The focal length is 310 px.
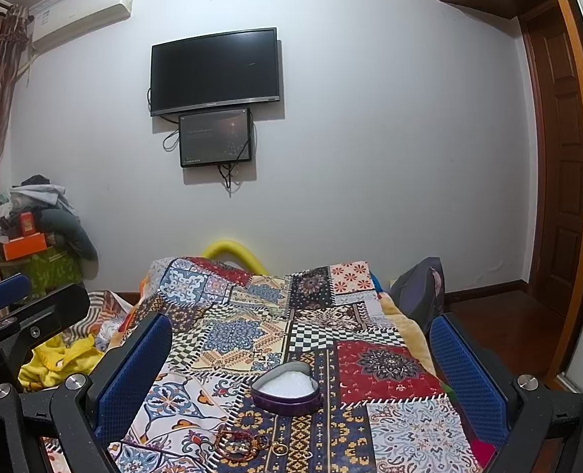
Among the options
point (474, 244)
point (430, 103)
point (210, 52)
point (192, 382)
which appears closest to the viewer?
point (192, 382)

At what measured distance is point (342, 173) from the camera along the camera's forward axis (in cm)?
165.0

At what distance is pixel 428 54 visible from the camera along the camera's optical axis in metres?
1.493

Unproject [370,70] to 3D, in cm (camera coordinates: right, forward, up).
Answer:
(44.7, 152.4, 93.7)

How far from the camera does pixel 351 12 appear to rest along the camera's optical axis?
144.1cm

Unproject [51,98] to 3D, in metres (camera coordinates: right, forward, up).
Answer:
(-1.685, 1.491, 0.948)

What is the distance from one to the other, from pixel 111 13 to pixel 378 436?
233.7 centimetres

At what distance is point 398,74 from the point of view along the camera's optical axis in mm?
1527

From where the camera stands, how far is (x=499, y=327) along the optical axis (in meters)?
1.484

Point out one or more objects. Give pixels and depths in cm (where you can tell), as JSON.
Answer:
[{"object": "red-brown beaded bracelet", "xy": [238, 442]}, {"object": "purple heart-shaped box", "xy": [286, 387], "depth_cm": 42.0}, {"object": "small ring", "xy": [279, 449]}, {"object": "patchwork bedspread", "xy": [408, 439], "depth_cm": 28.9}]

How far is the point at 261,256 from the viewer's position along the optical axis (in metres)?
1.748

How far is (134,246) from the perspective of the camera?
1726 mm

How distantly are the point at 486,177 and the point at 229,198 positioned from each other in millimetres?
1594

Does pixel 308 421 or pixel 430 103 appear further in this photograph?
pixel 430 103

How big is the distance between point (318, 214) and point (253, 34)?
108.2 centimetres

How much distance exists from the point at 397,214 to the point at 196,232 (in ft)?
3.817

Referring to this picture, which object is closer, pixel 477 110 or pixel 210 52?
pixel 210 52

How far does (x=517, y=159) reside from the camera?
163.3cm
